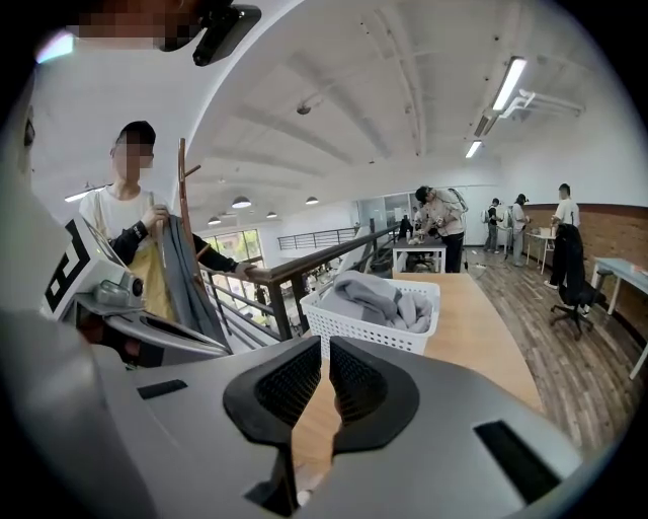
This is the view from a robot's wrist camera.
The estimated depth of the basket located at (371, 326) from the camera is 0.28 m.
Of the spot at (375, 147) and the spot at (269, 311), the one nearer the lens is the spot at (269, 311).
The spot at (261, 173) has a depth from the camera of 4.47 m.
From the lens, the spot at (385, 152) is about 4.34 m away.
